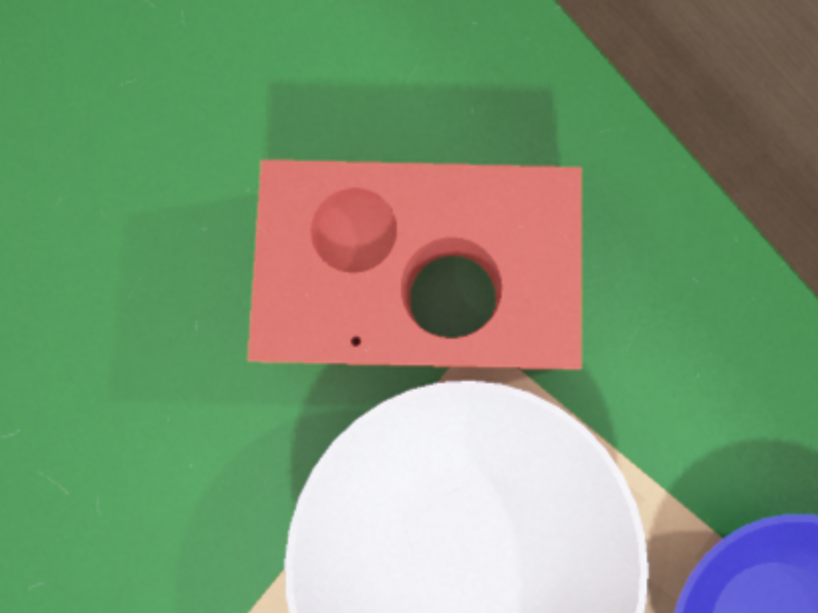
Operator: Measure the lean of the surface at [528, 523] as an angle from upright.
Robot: 88 deg
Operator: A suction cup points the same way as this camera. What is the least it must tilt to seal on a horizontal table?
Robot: 6 deg
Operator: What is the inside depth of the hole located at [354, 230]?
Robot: 1.4 centimeters
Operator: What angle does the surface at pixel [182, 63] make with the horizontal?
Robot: 0 deg
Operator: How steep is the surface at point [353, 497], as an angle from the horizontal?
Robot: 45 deg
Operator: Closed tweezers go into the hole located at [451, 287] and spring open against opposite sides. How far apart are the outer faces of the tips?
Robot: 4.4 centimeters
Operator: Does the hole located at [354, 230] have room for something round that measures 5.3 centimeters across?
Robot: no
